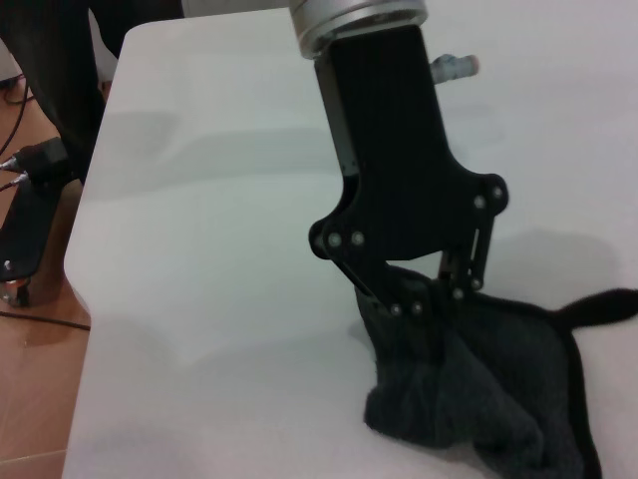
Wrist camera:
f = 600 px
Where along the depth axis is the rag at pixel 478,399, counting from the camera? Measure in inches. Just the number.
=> 9.6
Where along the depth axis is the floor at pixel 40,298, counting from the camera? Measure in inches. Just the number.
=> 54.4
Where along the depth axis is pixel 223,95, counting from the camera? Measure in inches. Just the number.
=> 20.9
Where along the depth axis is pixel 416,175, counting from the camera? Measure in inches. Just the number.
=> 9.5
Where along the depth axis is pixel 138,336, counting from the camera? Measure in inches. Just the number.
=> 13.0
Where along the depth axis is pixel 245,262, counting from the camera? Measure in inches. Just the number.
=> 14.5
